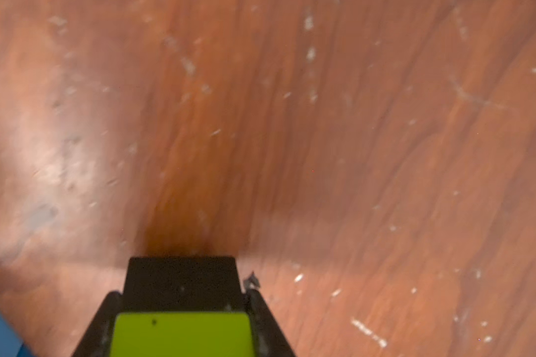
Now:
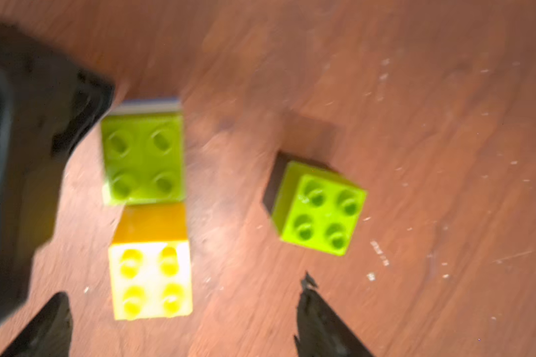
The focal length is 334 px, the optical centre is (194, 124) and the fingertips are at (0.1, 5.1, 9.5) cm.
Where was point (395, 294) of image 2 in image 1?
out of view
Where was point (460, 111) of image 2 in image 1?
[481, 79]
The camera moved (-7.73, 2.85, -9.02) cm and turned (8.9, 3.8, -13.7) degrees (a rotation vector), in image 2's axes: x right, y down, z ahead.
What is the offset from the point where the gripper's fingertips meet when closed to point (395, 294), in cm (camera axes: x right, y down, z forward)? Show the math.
Same point in image 1: out of view, so can't triangulate
Depth by eye ≈ 20.6 cm
Right of the camera ≈ 12.5 cm
Down from the camera ≈ 9.8 cm
Offset = (right, down, depth) − fingertips = (12.5, 9.8, 20.6) − (0.1, 5.1, 9.5) = (12.4, 4.7, 11.1) cm
Is that point where the fingertips would close? no
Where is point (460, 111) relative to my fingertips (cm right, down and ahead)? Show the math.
Same point in image 1: (481, 79)
Lens distortion: small
Corrected for the turn = (481, 79) rotated by (-8.9, -3.8, 13.7) degrees = (443, 195)
Disparity in y = 195 − 111 = 84 px
Pixels from centre = 195 − 124 = 71 px
Depth = (focal length × move down − pixels from centre × move ahead) ÷ disparity = (334 × 2.85 − 71 × (-9.02)) ÷ 84 = (951.9 − (-640.42)) ÷ 84 = 1592.32 ÷ 84 = 19.0 cm
Right of the camera ≈ 15.3 cm
Down from the camera ≈ -0.7 cm
Offset = (right, down, depth) − fingertips = (15.3, -0.7, 19.0) − (0.1, 5.1, 9.5) = (15.2, -5.8, 9.5) cm
Is that point where the fingertips would close? no
